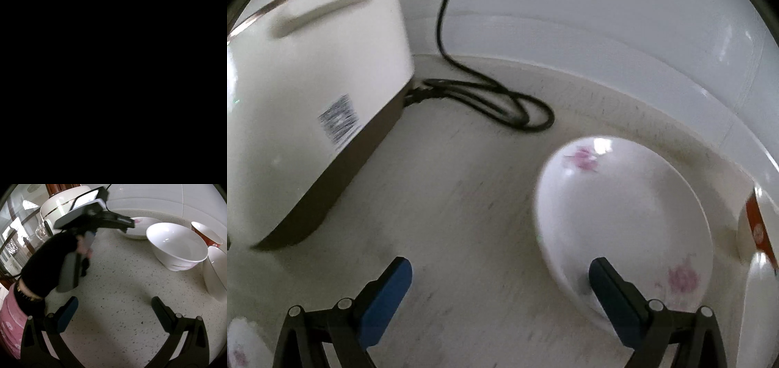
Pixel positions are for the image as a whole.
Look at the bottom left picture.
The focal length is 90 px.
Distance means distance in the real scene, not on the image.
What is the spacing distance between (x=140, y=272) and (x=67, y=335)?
167 mm

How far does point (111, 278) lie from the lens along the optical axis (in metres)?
0.151

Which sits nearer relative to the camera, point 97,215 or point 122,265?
point 97,215

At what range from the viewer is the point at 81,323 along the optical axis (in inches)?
4.31

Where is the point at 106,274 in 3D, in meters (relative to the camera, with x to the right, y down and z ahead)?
(-0.017, 0.005, 0.159)

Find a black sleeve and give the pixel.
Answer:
[47,267]

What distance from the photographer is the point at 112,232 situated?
264 millimetres

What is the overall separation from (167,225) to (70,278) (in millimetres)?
201

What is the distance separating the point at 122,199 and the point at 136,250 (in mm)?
299

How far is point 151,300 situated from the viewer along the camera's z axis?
0.107 meters

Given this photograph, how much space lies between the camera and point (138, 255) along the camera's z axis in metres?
0.173

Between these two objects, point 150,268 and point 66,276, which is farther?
point 150,268

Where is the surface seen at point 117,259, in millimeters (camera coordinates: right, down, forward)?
(5, -27, 179)

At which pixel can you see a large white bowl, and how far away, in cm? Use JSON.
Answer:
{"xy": [177, 246], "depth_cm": 13.6}

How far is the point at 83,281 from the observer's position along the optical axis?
16.0cm

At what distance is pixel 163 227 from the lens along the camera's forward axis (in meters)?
0.132

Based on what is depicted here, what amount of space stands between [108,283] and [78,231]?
99 mm

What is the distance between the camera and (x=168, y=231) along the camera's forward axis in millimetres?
134
